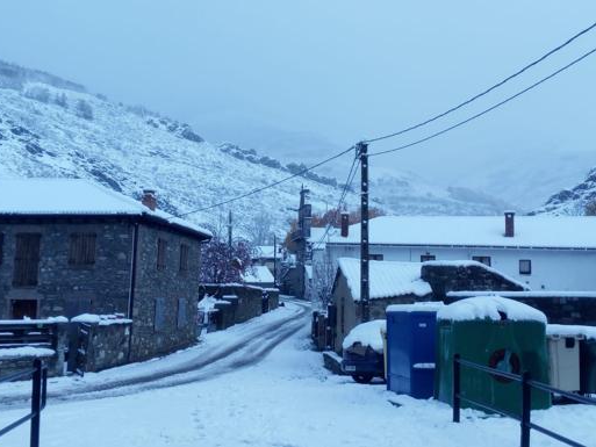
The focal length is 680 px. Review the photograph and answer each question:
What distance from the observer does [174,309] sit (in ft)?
94.0

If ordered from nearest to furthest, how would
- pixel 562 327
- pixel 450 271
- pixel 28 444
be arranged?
pixel 28 444, pixel 562 327, pixel 450 271

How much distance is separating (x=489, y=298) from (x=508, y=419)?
186cm

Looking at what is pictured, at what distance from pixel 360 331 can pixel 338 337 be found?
8963 millimetres

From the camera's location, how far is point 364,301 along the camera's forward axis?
20.5 m

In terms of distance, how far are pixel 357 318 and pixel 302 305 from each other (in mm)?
41723

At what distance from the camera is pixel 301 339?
35.0m

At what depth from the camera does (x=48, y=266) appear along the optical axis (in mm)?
23950

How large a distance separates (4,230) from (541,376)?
65.7 feet

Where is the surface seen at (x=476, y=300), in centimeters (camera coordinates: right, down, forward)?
(281, 121, 1069)

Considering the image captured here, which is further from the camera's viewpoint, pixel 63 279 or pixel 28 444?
pixel 63 279

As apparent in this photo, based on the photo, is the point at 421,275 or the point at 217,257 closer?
the point at 421,275

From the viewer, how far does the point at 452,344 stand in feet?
34.2

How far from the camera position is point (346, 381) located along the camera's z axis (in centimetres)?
1772

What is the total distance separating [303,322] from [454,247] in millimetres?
12377

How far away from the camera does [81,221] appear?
23.8m

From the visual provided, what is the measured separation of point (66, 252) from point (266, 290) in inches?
1270

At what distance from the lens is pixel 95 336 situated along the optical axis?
64.5ft

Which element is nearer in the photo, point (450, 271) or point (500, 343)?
point (500, 343)

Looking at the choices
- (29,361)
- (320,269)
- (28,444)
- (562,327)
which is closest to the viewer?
(28,444)

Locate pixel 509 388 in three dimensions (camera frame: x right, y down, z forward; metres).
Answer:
(3.11, 2.43, 10.02)

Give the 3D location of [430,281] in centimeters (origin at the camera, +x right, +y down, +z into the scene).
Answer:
(475, 208, 2438)

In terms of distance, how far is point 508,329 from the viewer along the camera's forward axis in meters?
10.3
